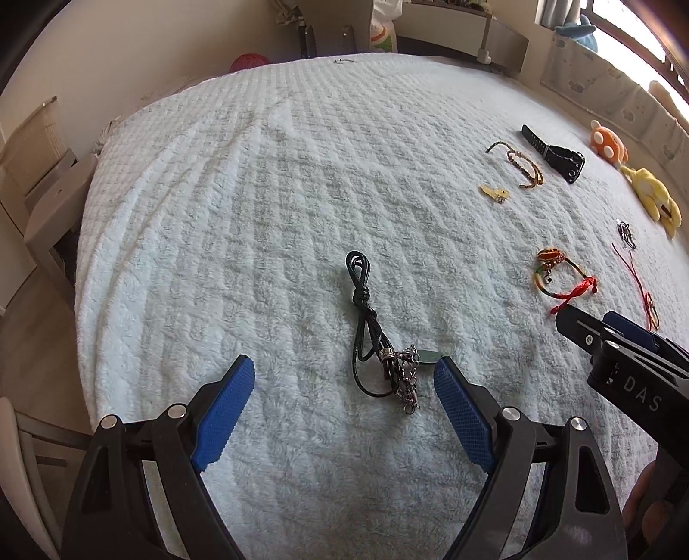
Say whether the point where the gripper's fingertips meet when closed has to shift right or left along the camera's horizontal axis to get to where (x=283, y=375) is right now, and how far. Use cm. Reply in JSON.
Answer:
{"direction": "left", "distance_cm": 2.9}

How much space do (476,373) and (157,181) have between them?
30.2cm

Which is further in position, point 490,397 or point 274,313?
point 274,313

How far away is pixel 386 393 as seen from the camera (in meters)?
0.115

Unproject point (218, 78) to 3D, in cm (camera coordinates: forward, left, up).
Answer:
(40.7, 29.0, 48.1)

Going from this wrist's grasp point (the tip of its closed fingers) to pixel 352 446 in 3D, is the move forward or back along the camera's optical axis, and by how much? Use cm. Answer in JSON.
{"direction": "back", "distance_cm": 2.8}

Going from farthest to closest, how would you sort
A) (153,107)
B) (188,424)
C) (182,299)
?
1. (153,107)
2. (182,299)
3. (188,424)

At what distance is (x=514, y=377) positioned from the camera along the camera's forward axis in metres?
0.120

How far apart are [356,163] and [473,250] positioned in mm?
121

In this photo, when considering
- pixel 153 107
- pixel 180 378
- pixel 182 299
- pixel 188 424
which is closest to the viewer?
pixel 188 424

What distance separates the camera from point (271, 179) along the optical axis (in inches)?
7.60

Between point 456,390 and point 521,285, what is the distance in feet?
0.355

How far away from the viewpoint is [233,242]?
15.8cm

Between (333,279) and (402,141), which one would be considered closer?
(333,279)

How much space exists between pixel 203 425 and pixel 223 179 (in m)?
0.192

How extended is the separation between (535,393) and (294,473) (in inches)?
5.33

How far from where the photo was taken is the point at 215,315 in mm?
131

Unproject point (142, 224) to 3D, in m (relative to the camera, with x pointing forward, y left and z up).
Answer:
(0.168, 0.169, 0.053)

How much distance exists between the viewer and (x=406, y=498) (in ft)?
0.294

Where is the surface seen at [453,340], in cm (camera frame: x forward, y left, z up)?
(13.1, -5.8, -2.8)

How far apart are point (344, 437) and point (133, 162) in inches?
14.59

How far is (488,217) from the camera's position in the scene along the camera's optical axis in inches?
7.28

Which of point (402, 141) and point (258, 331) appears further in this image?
point (402, 141)

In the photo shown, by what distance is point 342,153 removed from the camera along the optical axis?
21.9cm

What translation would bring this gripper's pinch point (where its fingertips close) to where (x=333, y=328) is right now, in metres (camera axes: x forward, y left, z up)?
(0.002, 0.006, 0.014)

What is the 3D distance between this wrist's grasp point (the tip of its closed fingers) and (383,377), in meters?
0.022

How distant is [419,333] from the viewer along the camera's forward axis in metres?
0.133
